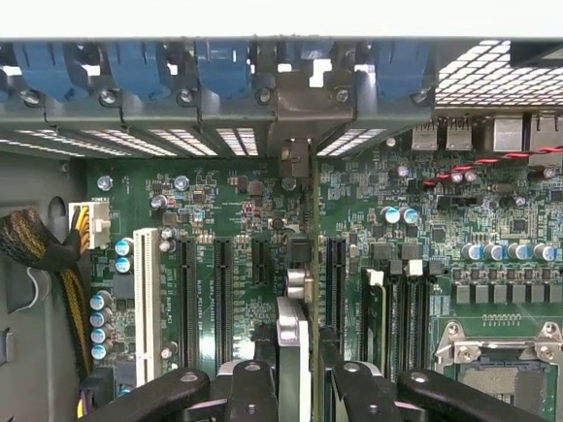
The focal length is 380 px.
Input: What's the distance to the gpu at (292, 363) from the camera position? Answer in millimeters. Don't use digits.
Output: one hundred forty-three millimetres
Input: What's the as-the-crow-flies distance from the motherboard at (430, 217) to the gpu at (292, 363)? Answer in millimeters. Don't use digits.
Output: one hundred eighteen millimetres
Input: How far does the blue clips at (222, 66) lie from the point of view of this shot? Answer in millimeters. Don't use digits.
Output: eighty-six millimetres
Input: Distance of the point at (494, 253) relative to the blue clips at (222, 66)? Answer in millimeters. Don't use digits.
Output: one hundred eighty-five millimetres
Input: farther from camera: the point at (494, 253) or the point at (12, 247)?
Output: the point at (494, 253)
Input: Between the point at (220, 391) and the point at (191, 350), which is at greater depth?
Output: the point at (191, 350)
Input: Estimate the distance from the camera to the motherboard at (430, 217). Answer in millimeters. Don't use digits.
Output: two hundred thirteen millimetres
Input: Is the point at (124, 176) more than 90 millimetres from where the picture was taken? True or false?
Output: true
